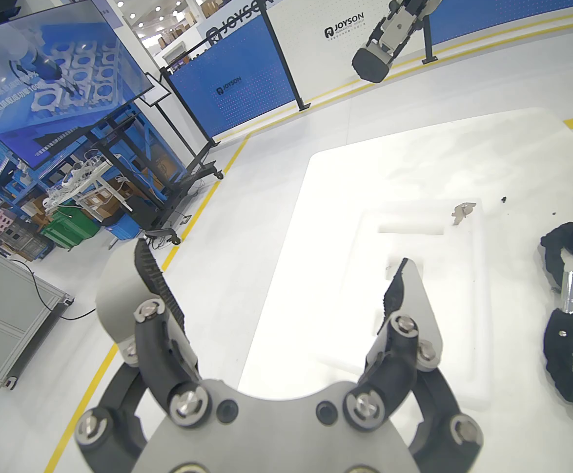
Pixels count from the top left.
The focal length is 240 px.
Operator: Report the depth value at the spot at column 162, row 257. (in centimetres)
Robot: 204.1
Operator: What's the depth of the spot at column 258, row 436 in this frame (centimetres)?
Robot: 5.4
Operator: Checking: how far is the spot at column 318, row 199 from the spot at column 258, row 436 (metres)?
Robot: 0.566
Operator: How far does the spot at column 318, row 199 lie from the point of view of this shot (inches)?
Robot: 23.4
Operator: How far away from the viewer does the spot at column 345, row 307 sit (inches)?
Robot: 13.4
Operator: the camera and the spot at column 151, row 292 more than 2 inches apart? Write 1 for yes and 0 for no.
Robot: 1
